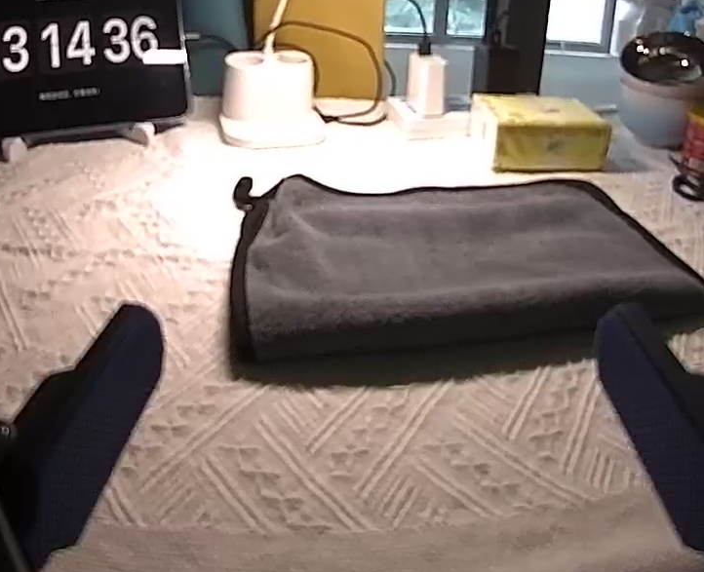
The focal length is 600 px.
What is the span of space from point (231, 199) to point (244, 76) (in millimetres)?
167

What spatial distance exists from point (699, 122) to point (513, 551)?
1.607 ft

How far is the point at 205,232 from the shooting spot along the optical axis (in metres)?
0.421

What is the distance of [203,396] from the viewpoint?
0.952 ft

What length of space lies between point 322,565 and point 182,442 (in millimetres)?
88

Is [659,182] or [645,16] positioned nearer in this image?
[659,182]

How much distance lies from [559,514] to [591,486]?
0.077 ft

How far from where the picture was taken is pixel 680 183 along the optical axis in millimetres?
519

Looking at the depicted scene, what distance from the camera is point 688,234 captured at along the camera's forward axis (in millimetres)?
439

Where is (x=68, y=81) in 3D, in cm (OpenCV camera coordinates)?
(-28.2, -18.8, 51.5)

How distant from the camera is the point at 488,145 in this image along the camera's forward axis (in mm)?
537

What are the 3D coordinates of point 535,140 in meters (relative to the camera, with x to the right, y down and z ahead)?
(0.171, -0.131, 0.523)

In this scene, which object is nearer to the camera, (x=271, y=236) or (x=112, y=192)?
(x=271, y=236)

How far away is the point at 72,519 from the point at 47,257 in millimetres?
341

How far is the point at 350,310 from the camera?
0.316 meters

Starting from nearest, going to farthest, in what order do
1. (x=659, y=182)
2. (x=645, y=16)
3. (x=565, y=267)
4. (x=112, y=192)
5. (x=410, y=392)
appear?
1. (x=410, y=392)
2. (x=565, y=267)
3. (x=112, y=192)
4. (x=659, y=182)
5. (x=645, y=16)

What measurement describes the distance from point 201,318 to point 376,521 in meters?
0.162

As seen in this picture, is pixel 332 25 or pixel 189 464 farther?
pixel 332 25

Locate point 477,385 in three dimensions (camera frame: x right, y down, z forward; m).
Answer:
(0.065, 0.054, 0.308)

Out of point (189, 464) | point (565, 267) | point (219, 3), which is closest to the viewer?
point (189, 464)

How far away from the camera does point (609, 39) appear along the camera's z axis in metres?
2.216

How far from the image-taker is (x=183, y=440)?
0.264m

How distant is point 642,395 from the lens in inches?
3.73
